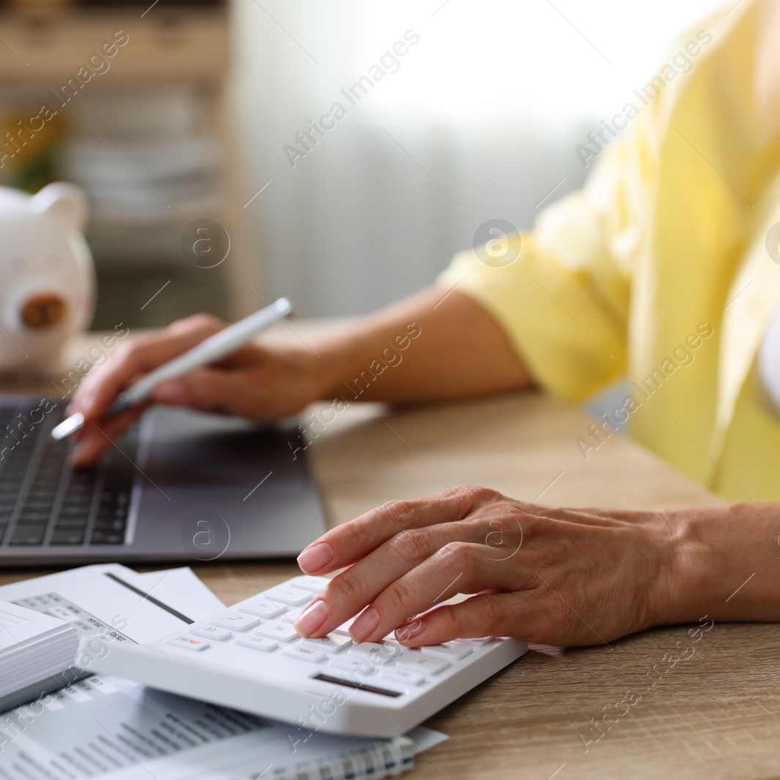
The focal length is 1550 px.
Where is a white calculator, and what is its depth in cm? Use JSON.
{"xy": [310, 668], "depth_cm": 62.6}
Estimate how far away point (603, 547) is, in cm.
70.5
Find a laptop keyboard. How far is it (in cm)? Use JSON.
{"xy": [18, 487], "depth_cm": 84.2}
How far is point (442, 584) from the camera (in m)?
0.665
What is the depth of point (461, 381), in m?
1.030
